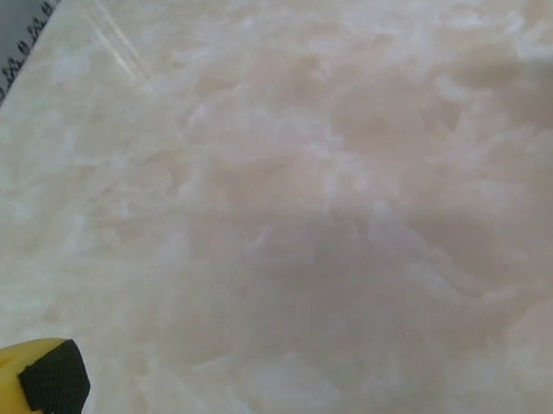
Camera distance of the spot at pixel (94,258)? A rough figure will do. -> approx. 29 centimeters
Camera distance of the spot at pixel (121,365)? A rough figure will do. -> approx. 25 centimeters
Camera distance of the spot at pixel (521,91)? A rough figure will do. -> approx. 25 centimeters
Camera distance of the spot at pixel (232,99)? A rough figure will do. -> approx. 32 centimeters
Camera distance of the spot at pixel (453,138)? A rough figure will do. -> approx. 25 centimeters
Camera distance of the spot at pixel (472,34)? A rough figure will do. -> approx. 28 centimeters
